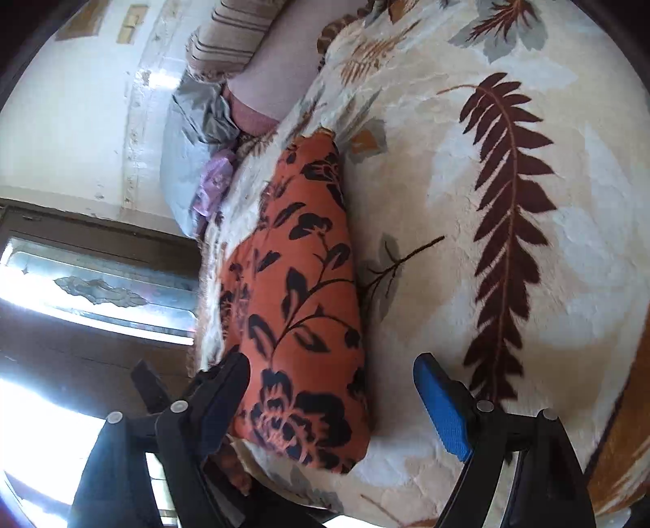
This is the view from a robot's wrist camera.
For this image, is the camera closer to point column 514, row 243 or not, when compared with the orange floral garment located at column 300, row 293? yes
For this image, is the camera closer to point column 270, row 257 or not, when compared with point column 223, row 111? yes
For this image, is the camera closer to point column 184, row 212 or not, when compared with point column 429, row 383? no
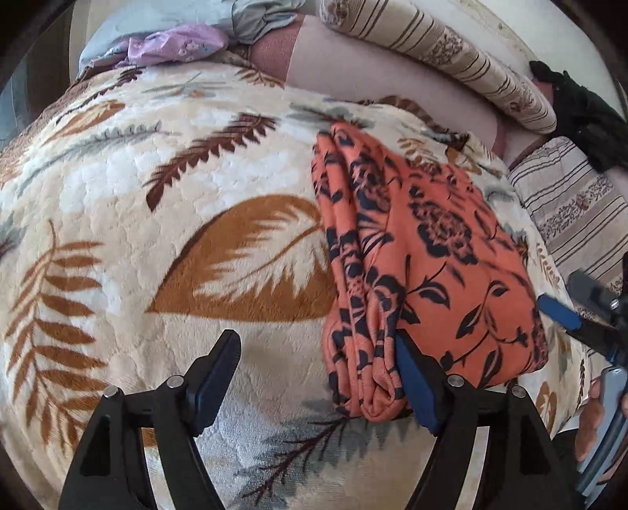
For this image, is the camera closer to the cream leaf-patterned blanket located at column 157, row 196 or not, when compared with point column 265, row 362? no
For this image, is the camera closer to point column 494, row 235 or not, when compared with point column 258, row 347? no
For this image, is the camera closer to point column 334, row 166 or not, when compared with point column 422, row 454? no
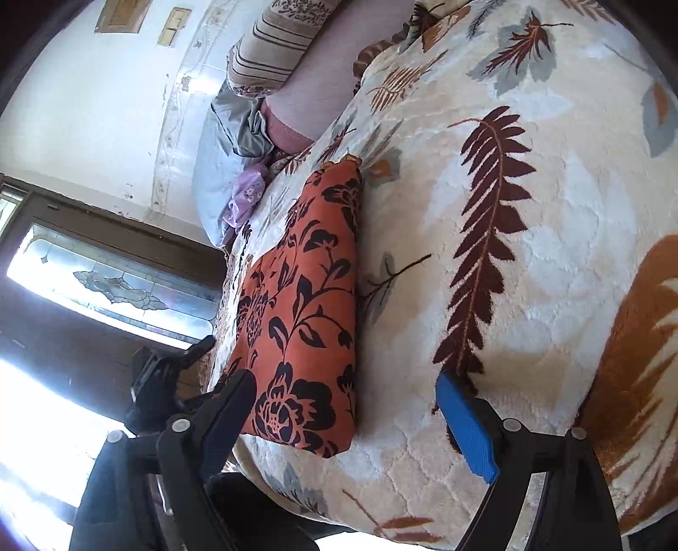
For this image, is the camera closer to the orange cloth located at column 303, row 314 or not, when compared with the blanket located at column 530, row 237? no
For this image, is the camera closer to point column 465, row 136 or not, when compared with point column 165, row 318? yes
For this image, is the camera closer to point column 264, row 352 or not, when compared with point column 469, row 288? no
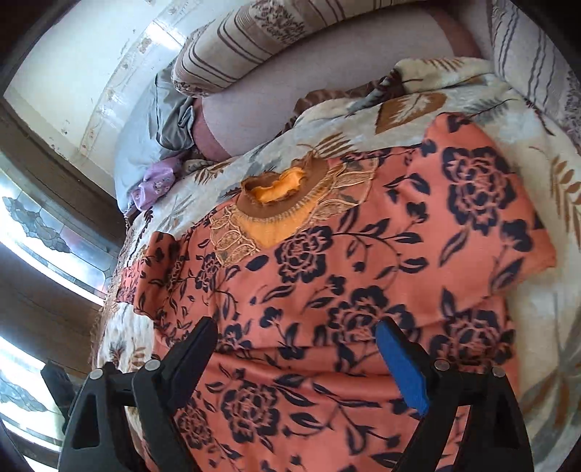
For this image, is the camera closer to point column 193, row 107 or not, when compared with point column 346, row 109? no
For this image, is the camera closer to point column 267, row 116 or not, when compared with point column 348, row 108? no
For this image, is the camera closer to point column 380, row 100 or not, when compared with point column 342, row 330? no
